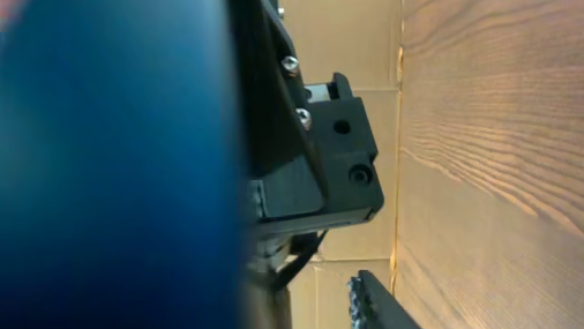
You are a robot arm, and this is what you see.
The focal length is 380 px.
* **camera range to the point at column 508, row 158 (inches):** 16.1
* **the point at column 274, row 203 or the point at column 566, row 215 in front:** point at column 274, row 203
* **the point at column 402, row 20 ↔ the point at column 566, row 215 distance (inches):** 22.1
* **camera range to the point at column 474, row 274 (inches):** 19.2
